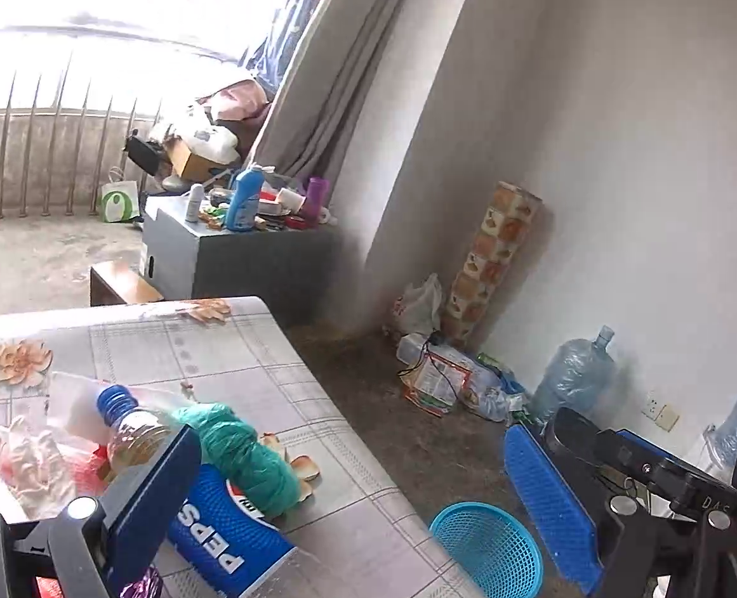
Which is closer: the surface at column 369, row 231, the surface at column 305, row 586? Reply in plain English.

The surface at column 305, row 586, it seems.

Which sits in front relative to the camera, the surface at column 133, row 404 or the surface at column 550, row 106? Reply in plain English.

The surface at column 133, row 404 is closest.

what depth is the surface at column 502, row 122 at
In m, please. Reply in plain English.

Around 1.54 m.

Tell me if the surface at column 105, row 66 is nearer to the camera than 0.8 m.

no

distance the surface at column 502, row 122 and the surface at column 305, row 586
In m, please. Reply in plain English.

1.77 m

